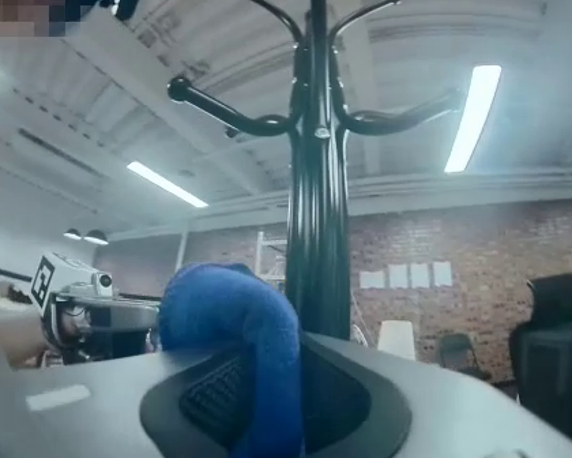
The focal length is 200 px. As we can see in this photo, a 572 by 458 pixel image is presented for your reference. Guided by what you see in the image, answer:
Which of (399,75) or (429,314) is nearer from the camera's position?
(399,75)

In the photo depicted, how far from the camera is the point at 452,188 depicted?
2236 mm

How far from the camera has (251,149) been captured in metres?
2.52

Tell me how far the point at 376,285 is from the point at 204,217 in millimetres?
3291

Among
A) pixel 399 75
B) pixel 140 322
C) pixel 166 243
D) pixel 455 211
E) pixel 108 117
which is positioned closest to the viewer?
pixel 140 322

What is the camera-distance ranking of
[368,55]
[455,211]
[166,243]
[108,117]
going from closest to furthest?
[368,55], [108,117], [455,211], [166,243]

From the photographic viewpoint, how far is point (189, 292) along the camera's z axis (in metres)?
0.09

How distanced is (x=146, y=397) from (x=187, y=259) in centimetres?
425.6

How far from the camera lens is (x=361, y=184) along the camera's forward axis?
2445 millimetres

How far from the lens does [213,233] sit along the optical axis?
3736 mm

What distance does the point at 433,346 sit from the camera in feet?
6.30

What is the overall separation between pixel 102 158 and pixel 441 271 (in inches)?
192.43

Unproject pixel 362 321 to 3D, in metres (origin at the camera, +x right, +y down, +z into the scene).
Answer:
(0.953, 1.131, 2.337)

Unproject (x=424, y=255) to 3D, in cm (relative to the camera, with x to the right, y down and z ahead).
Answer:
(171.7, 32.4, 228.5)

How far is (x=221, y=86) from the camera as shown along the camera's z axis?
1655 millimetres

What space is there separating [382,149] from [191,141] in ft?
7.04

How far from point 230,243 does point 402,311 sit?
279.3 cm

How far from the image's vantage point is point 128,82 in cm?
118.7

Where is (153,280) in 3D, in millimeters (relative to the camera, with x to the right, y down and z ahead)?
(-2900, 1114, 3958)

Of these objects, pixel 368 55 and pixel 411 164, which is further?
pixel 411 164

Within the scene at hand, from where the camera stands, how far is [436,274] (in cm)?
215.8

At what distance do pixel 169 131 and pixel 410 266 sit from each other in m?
3.37

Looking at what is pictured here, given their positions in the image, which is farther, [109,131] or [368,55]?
[109,131]
